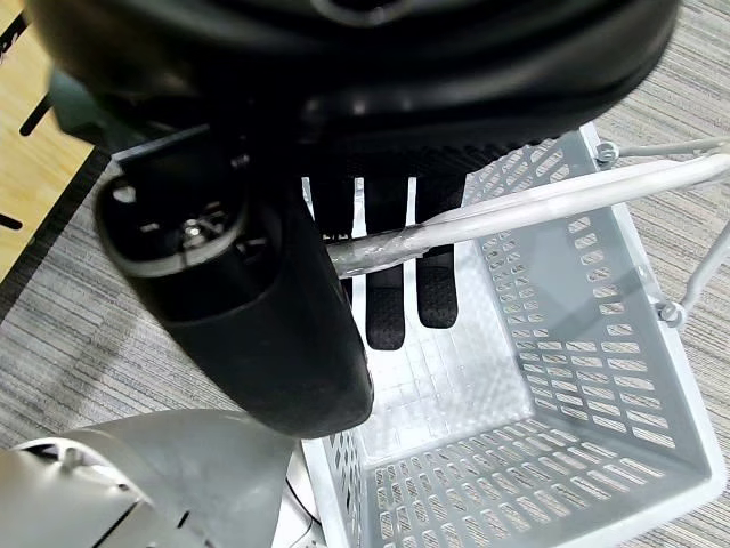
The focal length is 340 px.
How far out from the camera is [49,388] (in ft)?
2.010

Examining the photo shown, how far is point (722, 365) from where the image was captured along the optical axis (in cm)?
61.4

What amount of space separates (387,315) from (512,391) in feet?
1.124

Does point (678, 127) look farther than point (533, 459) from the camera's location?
Yes

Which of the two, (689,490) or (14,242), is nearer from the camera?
(689,490)

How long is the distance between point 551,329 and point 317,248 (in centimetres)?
34.0

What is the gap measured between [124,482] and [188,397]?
0.550 meters

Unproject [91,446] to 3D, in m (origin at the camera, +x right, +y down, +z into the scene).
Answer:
(-0.098, 0.059, 0.123)

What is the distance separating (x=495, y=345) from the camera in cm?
42.3

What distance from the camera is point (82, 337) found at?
63.4 cm

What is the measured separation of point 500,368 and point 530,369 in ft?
0.123

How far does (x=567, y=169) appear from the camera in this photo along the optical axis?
0.267 metres

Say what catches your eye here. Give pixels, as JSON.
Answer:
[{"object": "basket handle", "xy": [548, 207]}, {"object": "white basket", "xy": [594, 378]}]

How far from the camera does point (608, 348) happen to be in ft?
0.920

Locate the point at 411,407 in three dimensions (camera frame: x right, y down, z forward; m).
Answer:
(0.055, 0.146, 0.410)

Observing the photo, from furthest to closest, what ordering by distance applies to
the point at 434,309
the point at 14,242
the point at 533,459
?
the point at 14,242, the point at 533,459, the point at 434,309

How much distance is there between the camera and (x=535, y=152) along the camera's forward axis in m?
0.289

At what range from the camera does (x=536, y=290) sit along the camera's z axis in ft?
1.124
